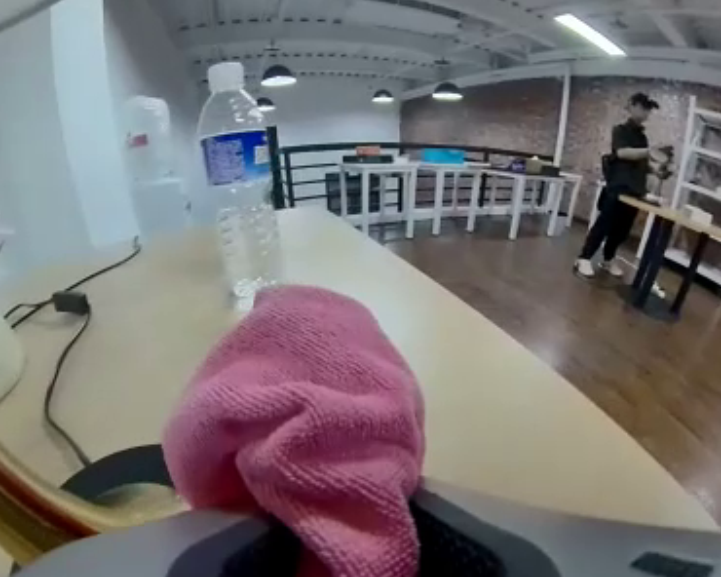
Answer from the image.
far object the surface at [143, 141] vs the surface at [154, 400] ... The surface at [143, 141].
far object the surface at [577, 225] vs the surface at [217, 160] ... The surface at [577, 225].
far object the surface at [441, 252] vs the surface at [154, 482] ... The surface at [441, 252].
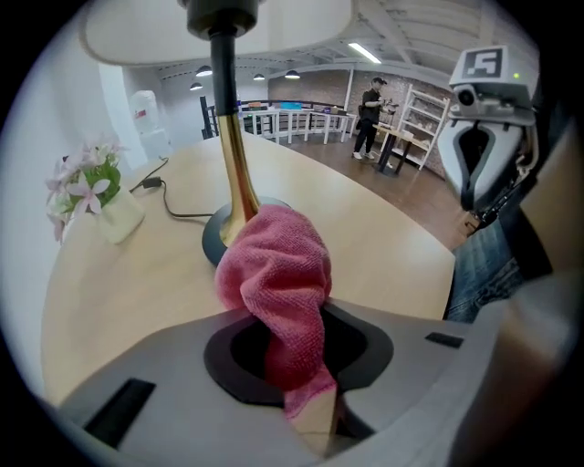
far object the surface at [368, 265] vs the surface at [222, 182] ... The surface at [222, 182].
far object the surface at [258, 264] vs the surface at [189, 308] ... The surface at [189, 308].
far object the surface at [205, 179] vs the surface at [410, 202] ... The surface at [410, 202].
